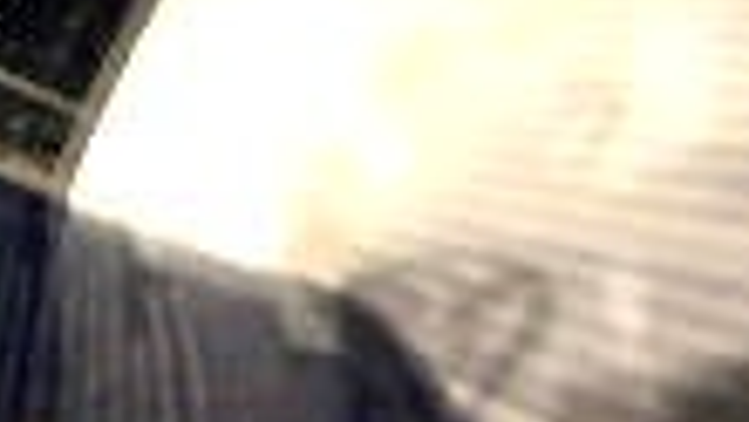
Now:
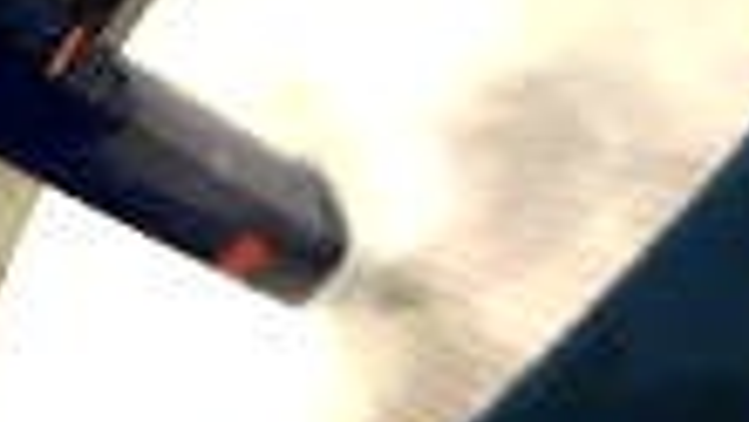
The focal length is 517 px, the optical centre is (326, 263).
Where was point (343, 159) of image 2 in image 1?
[455, 309]
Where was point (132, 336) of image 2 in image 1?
out of view
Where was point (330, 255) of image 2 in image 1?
out of view
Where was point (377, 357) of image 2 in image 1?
out of view
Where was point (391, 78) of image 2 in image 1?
[526, 143]
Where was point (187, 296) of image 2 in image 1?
out of view
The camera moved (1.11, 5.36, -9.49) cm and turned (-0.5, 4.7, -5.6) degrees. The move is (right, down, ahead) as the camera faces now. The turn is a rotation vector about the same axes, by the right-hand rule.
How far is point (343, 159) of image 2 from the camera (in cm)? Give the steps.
Same point in image 1: (455, 309)
Lens distortion: small
Corrected for the turn = (455, 309) rotated by (0.5, -4.7, 5.6) degrees = (406, 314)
Disparity in y = 314 - 159 = 155 px
Pixels from centre = 314 - 263 = 51 px
Depth = (focal length · move down - pixels from centre · move ahead) / disparity = (517 · 5.36 - 51 · (-9.49)) / 155 = (2771.12 - (-483.99)) / 155 = 3255.11 / 155 = 21.0 cm
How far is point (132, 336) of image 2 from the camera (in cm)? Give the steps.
Same point in image 1: out of view, so can't triangulate
Depth ≈ 28.0 cm
